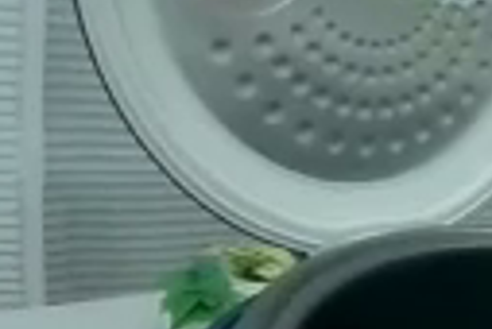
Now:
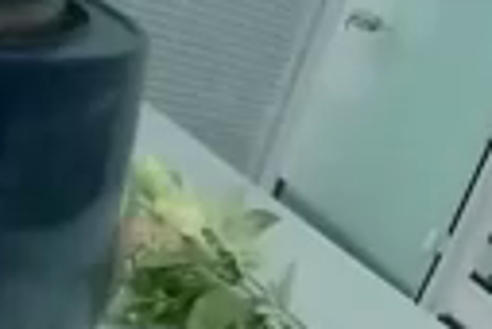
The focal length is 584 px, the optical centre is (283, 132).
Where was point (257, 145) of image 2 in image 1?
out of view
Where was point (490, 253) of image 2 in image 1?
out of view
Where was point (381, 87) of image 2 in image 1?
out of view
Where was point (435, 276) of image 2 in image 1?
out of view
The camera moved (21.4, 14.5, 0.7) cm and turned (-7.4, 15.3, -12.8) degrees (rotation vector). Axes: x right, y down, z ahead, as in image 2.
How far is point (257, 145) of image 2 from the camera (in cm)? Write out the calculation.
In image 1: out of view, so can't triangulate
Depth by eye ≈ 142.4 cm
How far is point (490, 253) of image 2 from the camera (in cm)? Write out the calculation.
In image 1: out of view, so can't triangulate
Depth by eye ≈ 229.0 cm
